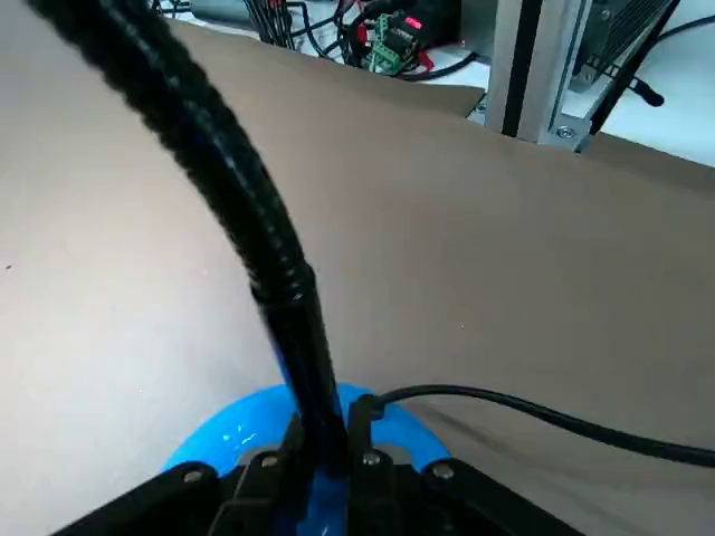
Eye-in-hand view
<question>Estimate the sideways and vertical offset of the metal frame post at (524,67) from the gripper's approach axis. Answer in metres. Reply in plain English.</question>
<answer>In the end effector's frame, pointing the fingers straight at the metal frame post at (524,67) calls for a shift of 0.105 metres to the right and 0.161 metres up.</answer>
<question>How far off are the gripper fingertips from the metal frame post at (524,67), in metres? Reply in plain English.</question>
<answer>From the fingertips, the distance to the metal frame post at (524,67) comes to 0.224 metres.</answer>
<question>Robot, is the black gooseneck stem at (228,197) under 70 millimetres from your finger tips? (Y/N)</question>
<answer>N</answer>
